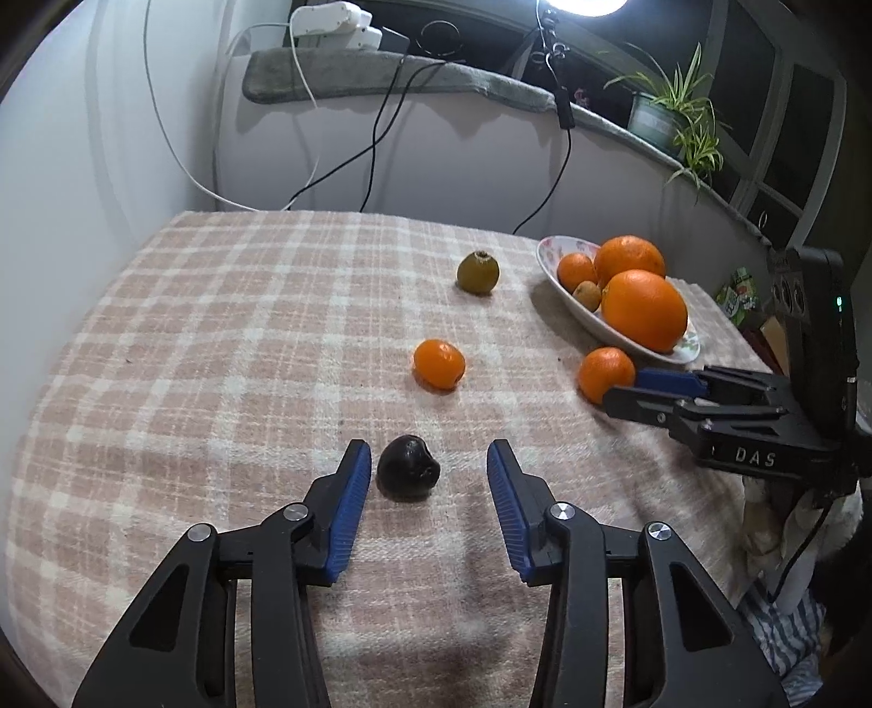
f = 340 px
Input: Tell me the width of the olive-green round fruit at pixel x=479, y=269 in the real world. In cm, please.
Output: My estimate is 3.1cm.
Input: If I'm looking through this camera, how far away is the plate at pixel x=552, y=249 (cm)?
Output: Approximately 28.9cm.
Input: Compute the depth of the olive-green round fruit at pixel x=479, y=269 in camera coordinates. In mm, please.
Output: Maybe 241mm.
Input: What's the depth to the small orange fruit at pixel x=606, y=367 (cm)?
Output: The camera is 18.0cm from the small orange fruit at pixel x=606, y=367.
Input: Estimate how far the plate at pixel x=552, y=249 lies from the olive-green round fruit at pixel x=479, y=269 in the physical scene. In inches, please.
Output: It comes to 3.9in.
